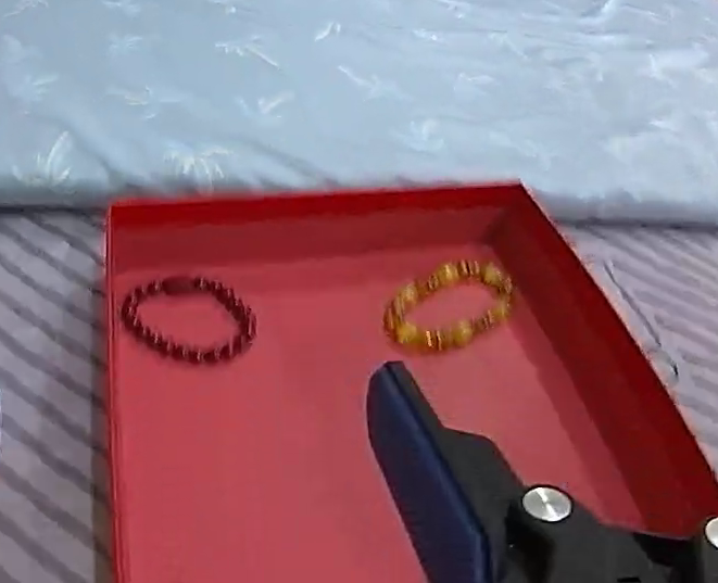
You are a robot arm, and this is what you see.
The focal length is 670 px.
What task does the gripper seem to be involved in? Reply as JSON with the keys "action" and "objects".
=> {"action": "picking up or placing", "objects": "beaded bracelets in a red box"}
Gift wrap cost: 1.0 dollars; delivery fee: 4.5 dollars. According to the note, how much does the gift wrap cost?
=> 1.0 dollars
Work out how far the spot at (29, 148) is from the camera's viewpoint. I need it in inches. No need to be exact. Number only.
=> 14
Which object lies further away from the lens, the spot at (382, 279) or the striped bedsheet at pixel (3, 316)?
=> spot at (382, 279)
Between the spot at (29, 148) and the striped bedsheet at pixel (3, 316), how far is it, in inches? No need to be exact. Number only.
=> 4
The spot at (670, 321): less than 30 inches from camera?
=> yes
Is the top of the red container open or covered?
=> open
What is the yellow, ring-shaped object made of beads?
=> a beaded bracelet
